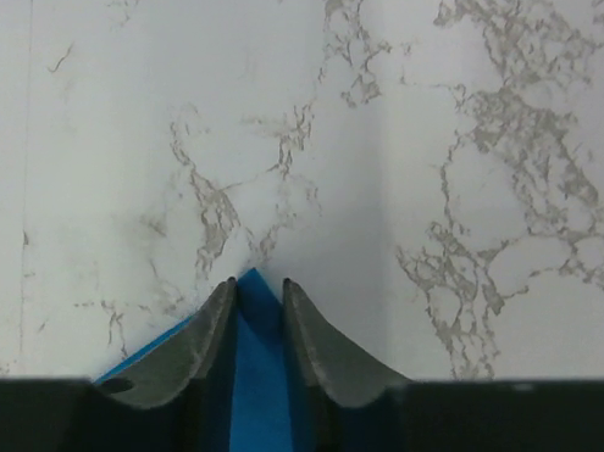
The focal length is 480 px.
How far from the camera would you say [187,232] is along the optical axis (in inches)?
6.26

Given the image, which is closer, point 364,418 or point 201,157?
point 364,418

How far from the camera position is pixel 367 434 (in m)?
0.046

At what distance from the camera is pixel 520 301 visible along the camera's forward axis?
14.8 centimetres

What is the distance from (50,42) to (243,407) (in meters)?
0.147

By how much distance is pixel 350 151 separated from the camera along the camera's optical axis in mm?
156

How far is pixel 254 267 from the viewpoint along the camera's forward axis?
0.156m

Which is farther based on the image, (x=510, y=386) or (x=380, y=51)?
(x=380, y=51)

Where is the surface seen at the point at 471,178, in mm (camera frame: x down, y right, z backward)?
(-15, 52, -152)

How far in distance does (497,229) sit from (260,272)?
0.075m

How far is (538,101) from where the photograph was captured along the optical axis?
0.152 metres

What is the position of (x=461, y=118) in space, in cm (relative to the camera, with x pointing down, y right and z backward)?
(-3.4, 5.0, -15.3)

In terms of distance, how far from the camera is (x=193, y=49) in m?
0.163

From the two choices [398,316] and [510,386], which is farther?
[398,316]

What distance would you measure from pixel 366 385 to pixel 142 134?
0.124 m

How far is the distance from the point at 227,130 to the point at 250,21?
1.52 inches

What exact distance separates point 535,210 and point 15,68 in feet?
0.612

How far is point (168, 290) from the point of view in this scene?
158 mm

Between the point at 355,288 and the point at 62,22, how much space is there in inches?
5.61

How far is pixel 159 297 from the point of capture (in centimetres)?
15.8

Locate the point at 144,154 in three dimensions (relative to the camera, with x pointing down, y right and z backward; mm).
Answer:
(-25, -55, -162)
